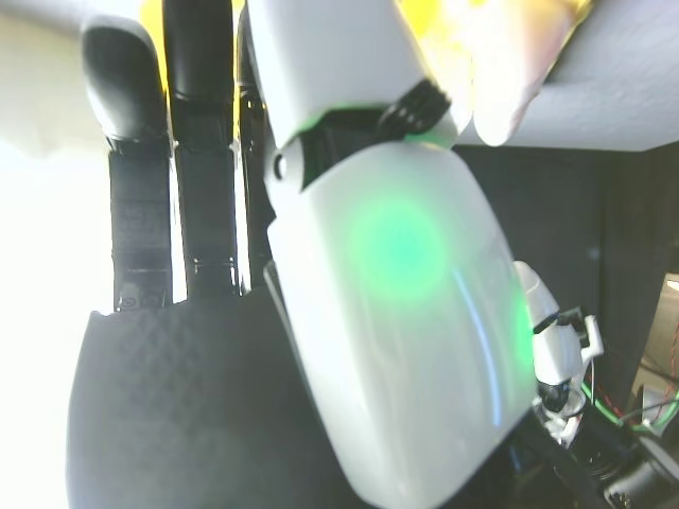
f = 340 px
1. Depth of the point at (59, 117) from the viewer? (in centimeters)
It's 27 centimeters away.
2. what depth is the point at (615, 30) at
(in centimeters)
Around 19 centimeters.
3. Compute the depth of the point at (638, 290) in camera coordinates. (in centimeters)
I'd say 79 centimeters.
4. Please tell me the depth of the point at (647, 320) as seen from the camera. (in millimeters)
819 millimeters.
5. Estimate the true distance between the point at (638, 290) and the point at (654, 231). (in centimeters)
Around 15 centimeters.
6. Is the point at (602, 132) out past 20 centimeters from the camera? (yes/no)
yes
